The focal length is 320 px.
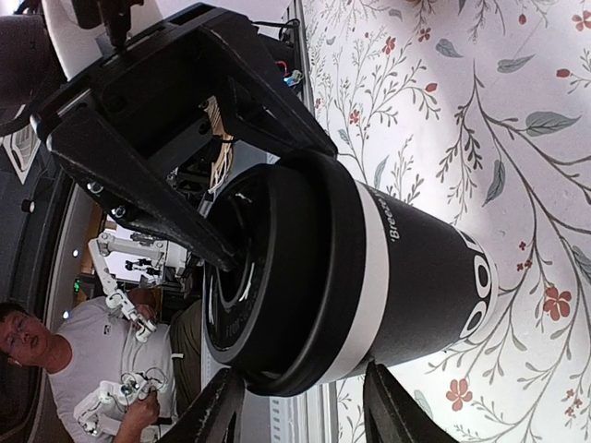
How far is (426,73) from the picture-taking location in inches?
8.08

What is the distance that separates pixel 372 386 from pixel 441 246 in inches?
2.22

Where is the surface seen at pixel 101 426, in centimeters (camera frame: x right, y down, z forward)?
(-61.3, 64.9, 70.4)

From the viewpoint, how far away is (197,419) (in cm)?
6.3

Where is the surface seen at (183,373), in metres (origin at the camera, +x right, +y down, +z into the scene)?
(-0.366, 0.495, 0.889)

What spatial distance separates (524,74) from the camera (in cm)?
13.2

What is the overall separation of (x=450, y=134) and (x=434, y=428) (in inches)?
6.87

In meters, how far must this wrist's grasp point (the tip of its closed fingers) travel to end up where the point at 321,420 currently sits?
0.196

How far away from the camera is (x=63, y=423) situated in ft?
2.239

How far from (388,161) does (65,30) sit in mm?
222

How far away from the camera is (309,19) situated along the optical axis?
441 mm

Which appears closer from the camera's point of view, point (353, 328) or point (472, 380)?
point (353, 328)

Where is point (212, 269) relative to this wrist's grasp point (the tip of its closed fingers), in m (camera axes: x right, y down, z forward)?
(-0.034, -0.033, 0.025)

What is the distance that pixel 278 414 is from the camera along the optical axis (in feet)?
1.017

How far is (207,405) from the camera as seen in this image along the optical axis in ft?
0.226

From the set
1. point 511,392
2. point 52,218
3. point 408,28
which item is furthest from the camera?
point 52,218

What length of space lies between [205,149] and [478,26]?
0.741m

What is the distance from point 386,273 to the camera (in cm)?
8.6

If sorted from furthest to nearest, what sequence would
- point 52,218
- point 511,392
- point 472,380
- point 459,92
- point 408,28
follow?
point 52,218, point 408,28, point 459,92, point 472,380, point 511,392

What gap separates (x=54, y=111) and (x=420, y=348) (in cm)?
17.6

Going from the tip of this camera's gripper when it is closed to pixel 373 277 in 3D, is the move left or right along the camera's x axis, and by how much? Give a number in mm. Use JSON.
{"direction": "right", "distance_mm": 19}

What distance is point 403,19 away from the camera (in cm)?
23.4

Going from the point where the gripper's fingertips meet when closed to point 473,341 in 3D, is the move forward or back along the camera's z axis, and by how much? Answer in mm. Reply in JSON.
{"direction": "forward", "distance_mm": 48}

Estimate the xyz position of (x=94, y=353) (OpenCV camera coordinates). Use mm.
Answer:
(-694, 458, 861)

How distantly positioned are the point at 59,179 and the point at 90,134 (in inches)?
197.64

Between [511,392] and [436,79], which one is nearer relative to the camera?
[511,392]

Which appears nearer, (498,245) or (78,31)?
(78,31)
